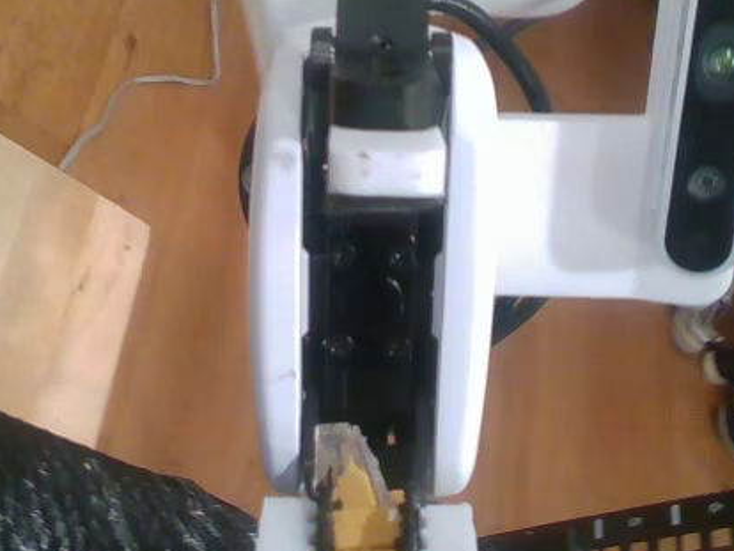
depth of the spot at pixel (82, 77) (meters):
1.861
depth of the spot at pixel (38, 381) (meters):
0.659
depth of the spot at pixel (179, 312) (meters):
1.848
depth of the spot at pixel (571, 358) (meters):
2.697
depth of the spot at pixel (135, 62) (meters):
1.963
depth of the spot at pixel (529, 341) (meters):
2.588
